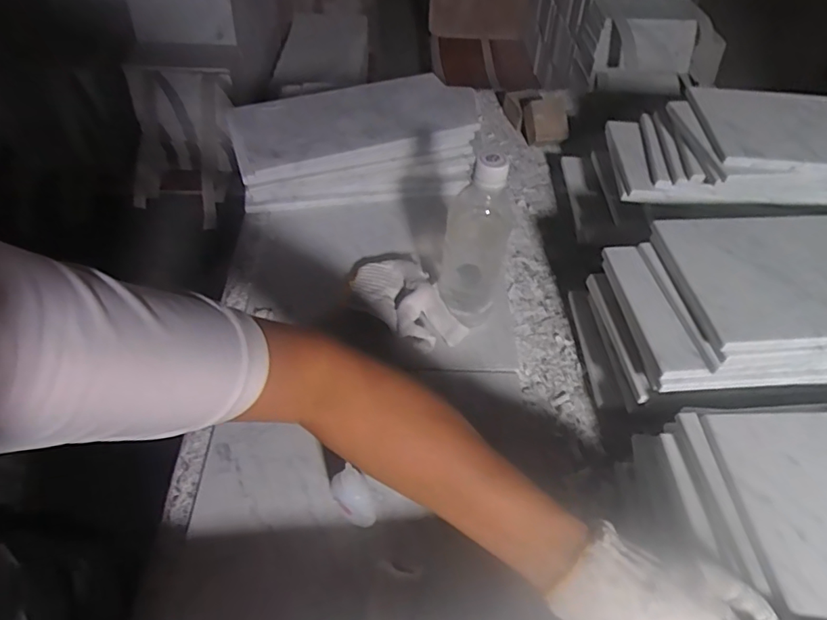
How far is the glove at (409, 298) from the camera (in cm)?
60.1
